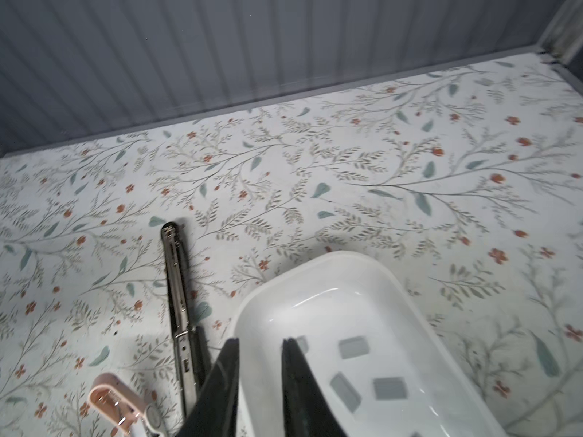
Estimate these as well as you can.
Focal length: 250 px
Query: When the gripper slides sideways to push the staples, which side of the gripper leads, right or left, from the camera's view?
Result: right
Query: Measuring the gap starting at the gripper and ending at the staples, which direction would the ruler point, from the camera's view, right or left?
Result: right
